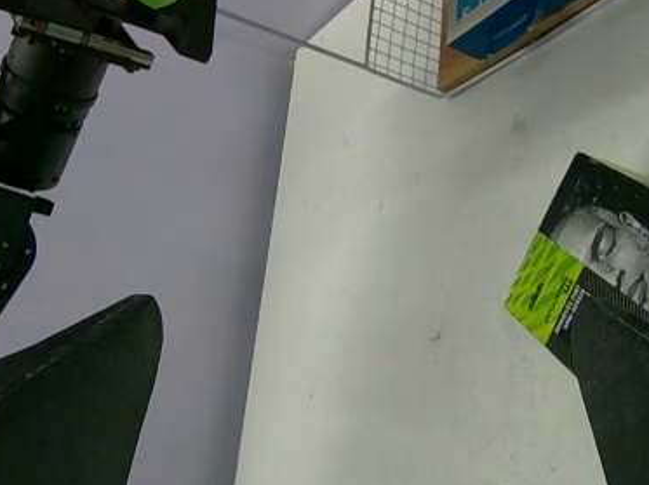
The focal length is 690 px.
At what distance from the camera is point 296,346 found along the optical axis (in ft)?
2.509

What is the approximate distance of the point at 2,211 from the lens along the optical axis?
1.475 feet

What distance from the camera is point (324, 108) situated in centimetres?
82.8

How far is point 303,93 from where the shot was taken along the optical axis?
2.983ft

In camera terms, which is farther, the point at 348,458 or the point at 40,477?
the point at 348,458

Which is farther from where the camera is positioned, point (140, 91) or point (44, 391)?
point (140, 91)

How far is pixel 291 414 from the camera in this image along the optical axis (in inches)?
29.25

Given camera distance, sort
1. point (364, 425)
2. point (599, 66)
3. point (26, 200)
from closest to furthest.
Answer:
point (599, 66), point (26, 200), point (364, 425)

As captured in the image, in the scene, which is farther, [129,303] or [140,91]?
[140,91]

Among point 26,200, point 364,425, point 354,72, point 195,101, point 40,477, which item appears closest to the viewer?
point 40,477

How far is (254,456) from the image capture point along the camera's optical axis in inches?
31.88

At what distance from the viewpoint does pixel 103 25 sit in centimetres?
42.5

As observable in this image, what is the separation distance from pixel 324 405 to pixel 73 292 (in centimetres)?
35.6

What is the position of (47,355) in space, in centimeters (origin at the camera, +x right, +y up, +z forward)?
(-4.2, -1.7, 10.8)

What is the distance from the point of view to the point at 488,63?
51.8 cm

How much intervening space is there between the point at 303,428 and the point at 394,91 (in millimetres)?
354

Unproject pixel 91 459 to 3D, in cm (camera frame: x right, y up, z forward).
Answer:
(-3.8, -3.6, 11.7)

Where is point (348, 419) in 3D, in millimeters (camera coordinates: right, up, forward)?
(23, -161, 630)

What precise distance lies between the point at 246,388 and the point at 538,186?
1.887ft

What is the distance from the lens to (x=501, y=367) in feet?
1.495

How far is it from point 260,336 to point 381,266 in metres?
0.292

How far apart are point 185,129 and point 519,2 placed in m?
0.583

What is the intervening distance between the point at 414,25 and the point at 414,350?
32.1 centimetres
